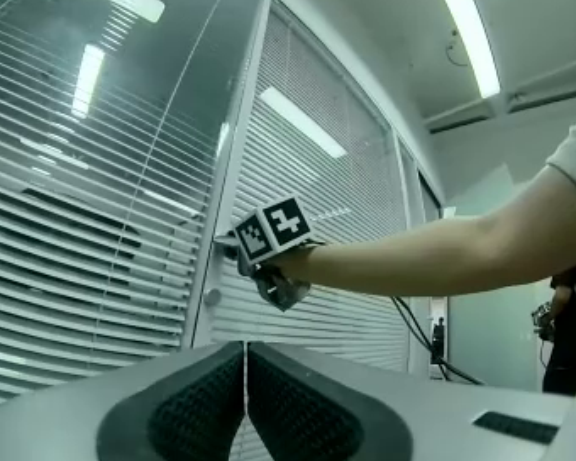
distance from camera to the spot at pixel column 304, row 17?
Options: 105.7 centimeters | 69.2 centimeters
105.7 centimeters
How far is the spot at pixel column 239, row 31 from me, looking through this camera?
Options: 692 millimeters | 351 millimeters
692 millimeters
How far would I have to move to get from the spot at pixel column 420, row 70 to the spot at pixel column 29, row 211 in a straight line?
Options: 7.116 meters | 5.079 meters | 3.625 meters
3.625 meters
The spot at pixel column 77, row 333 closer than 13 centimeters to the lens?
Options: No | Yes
No
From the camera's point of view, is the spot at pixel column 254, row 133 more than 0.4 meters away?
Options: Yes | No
Yes
